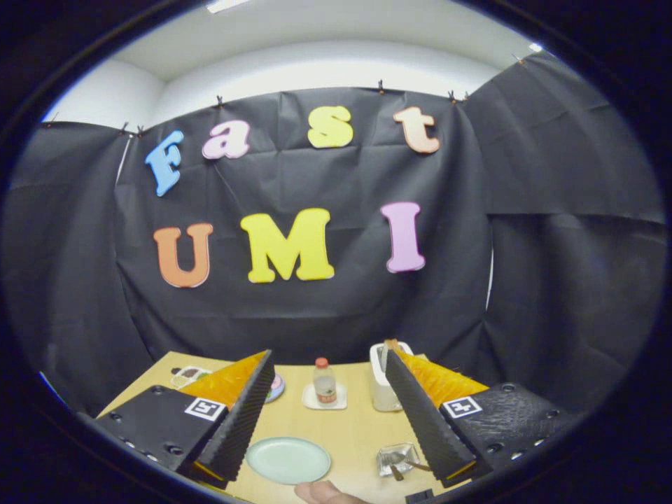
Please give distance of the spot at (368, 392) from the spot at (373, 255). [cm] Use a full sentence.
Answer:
The Euclidean distance from the spot at (368, 392) to the spot at (373, 255) measures 57.5 cm.
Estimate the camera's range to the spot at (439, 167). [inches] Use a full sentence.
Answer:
The estimated depth of the spot at (439, 167) from the camera is 32.5 in.
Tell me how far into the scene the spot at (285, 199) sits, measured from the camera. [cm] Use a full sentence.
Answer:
The spot at (285, 199) lies at roughly 84.5 cm from the camera.
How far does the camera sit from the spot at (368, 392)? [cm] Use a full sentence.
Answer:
The camera sees the spot at (368, 392) at a depth of 57.8 cm.
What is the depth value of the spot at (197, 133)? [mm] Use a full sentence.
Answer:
Seen from the camera, the spot at (197, 133) lies at a depth of 815 mm.
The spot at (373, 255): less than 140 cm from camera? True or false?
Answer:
True
